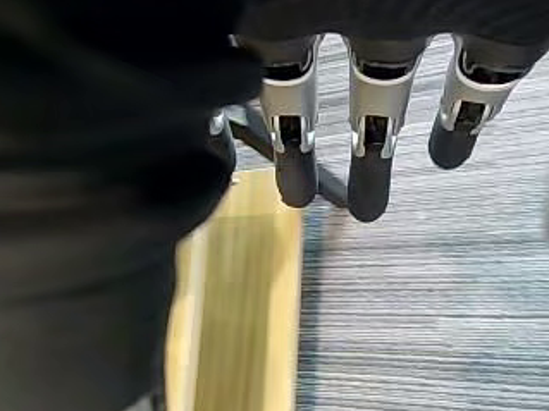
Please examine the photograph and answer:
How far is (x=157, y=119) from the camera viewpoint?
0.052m

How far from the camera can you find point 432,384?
576 mm

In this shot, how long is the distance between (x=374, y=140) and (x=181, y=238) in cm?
8.9

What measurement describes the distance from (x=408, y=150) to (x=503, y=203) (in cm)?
13.7

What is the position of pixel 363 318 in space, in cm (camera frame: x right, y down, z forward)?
(11.1, 14.1, 63.5)

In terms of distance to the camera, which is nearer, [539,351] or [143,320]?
[143,320]

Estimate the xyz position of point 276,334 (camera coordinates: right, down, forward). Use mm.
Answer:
(3, 142, 570)

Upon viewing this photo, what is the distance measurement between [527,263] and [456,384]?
15.7 centimetres

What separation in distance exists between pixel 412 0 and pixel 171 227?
0.040 metres

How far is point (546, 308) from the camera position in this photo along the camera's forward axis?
535 mm

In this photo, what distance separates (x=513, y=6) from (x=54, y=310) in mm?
66

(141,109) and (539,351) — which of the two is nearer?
(141,109)

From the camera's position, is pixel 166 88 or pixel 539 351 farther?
pixel 539 351

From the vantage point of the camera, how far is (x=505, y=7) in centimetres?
6.6

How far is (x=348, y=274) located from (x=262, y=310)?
136 millimetres

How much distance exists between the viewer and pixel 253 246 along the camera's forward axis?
1.966 feet

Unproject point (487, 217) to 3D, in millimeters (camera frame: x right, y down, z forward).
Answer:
(250, 14, 587)

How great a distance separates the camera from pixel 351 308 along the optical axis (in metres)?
0.646

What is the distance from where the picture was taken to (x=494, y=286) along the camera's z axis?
1.859 feet

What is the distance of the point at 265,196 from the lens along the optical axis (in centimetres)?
59.4

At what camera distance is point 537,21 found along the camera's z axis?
0.071 meters
